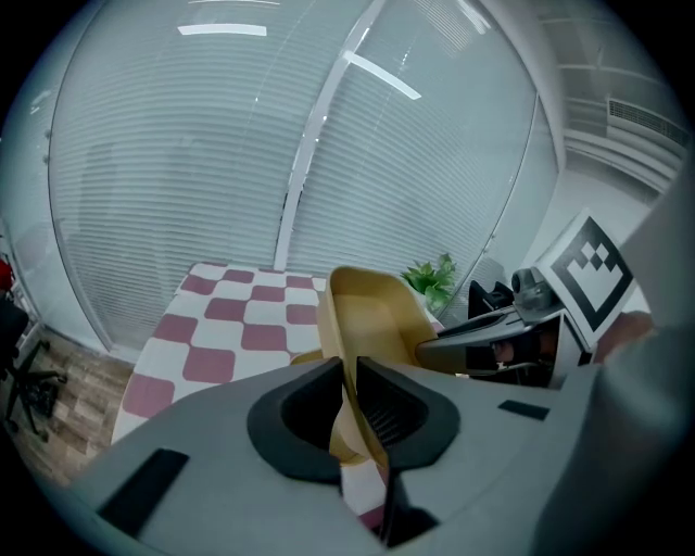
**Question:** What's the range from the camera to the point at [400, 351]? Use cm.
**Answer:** 16.2 centimetres

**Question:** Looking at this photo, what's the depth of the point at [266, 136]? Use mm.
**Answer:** 316 millimetres

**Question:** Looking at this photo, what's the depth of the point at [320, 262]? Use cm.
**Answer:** 57.4 centimetres

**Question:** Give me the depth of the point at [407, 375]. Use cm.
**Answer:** 7.8 centimetres

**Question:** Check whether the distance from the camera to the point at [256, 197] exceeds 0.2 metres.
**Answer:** Yes

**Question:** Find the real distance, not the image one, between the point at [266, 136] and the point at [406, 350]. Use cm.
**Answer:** 54.2 centimetres

